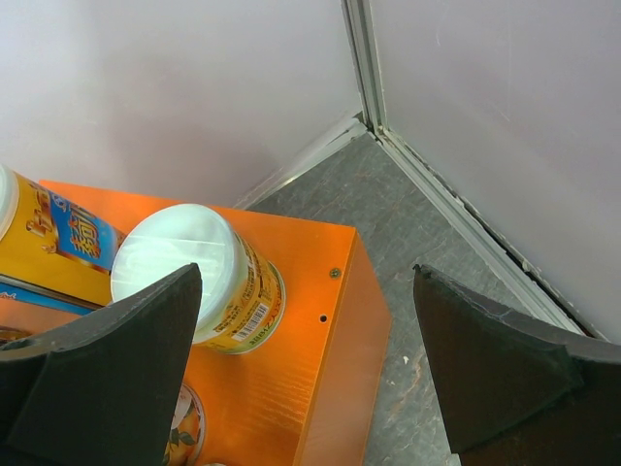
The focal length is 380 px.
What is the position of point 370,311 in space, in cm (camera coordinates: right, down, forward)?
(6.0, 7.7, 37.9)

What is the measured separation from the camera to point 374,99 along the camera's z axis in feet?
2.308

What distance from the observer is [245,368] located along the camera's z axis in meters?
0.256

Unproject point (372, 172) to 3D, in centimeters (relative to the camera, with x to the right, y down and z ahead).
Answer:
(11.4, -11.4, 69.7)

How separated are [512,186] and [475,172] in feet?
0.256

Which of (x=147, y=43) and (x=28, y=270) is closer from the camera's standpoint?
(x=28, y=270)

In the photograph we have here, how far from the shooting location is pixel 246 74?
54.4 cm

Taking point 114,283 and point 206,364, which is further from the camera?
point 206,364

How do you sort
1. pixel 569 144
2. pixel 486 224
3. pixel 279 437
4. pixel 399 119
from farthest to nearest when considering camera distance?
pixel 399 119, pixel 486 224, pixel 569 144, pixel 279 437

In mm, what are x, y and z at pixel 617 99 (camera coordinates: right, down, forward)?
(239, -105, 292)

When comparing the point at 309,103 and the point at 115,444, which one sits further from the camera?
the point at 309,103

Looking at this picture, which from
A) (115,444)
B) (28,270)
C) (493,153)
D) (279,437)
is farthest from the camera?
(493,153)

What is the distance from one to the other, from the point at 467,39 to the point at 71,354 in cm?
46.0

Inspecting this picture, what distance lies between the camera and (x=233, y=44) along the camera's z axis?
1.634 ft

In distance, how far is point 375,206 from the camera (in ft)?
2.186

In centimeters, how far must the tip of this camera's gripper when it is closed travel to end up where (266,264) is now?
10.6

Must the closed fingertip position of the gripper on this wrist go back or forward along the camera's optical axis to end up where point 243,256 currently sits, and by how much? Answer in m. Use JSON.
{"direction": "forward", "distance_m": 0.060}

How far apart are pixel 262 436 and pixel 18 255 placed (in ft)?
0.559

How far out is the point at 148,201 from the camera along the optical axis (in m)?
0.343

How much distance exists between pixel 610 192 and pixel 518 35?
171mm

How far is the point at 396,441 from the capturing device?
51.4 cm

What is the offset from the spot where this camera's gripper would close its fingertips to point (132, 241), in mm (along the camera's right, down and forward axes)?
(-98, -13, 62)

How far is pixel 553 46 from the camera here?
0.315 meters

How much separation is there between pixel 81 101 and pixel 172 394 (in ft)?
1.481

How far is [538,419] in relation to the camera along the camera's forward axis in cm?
6.9

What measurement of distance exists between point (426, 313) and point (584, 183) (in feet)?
1.138

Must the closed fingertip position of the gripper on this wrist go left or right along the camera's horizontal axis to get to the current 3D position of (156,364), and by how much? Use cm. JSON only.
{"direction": "left", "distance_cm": 4.2}
